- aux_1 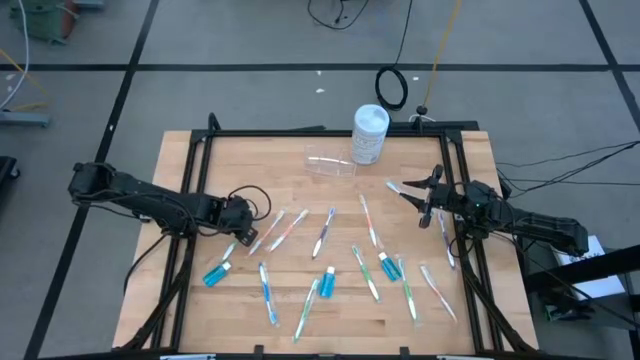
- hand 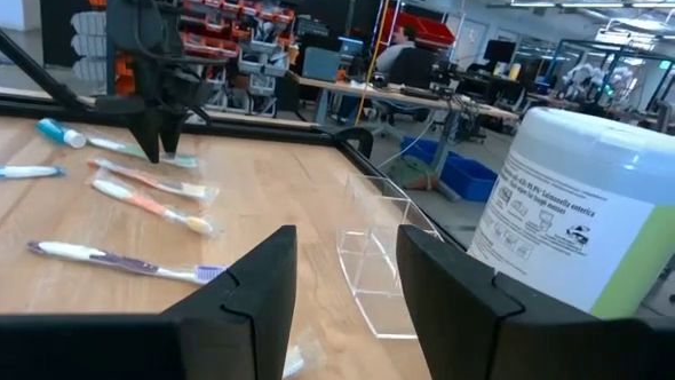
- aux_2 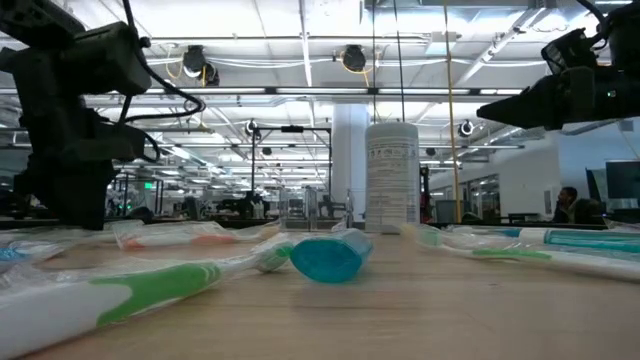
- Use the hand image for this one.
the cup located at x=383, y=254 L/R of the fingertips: right
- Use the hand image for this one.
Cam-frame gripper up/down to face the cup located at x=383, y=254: down
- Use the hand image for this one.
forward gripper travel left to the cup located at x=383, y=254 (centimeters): 28.7
